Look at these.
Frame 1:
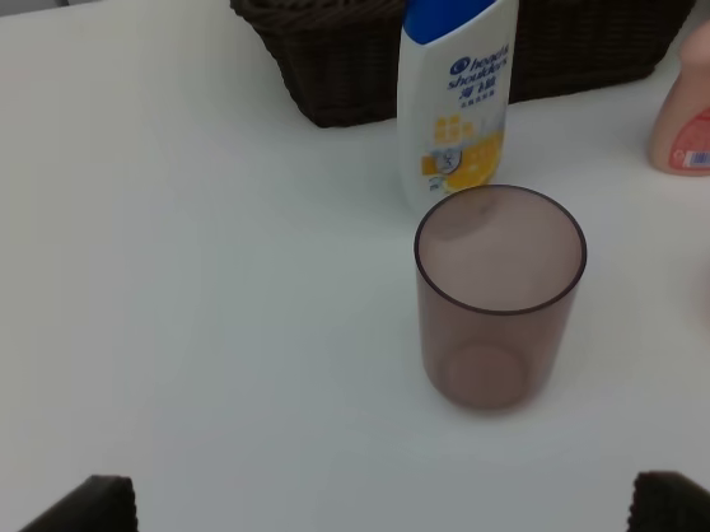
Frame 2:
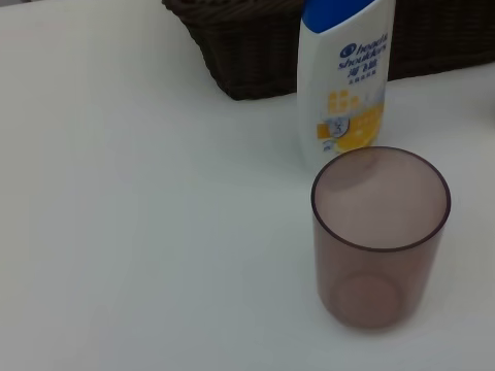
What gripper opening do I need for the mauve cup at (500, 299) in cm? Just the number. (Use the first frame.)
6.5
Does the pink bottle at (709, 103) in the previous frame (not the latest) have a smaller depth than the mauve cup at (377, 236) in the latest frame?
No
